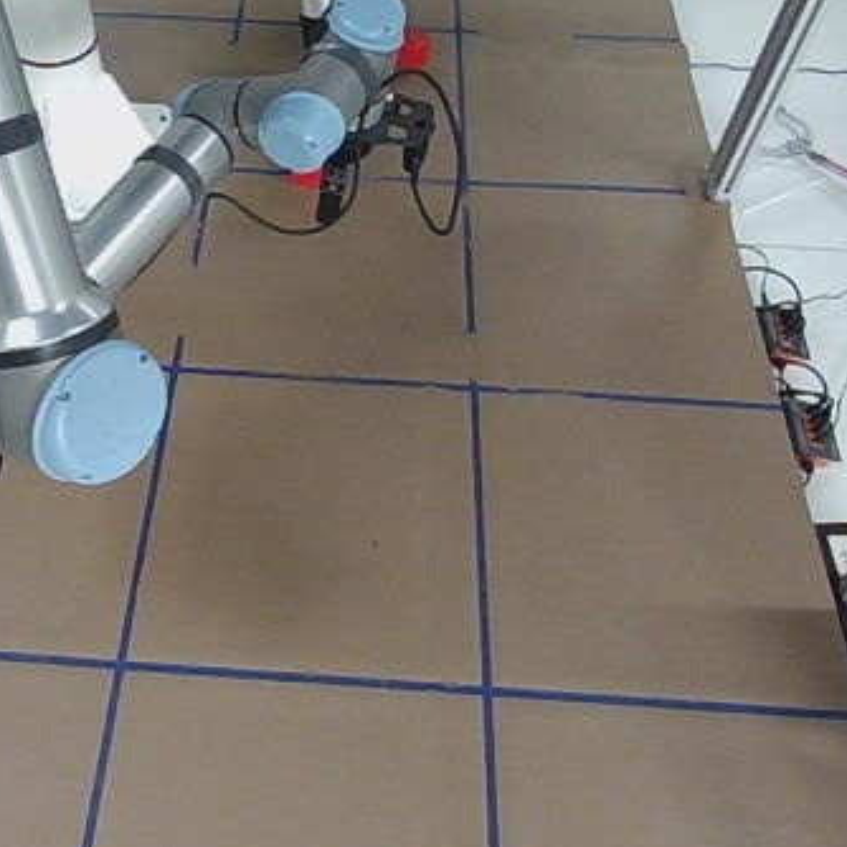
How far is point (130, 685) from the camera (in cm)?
101.3
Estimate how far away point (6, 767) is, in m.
0.964
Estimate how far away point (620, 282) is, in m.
1.352
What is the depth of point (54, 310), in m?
0.699
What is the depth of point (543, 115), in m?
1.565
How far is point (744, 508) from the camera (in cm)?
113.4
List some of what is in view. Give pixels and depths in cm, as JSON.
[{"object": "orange black power strip", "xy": [810, 417], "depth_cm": 128.9}]
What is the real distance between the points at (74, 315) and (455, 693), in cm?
58.8
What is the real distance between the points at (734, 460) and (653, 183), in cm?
50.6
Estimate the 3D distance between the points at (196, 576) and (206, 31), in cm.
106.9
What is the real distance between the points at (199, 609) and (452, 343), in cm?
50.5
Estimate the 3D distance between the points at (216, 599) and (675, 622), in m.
0.518
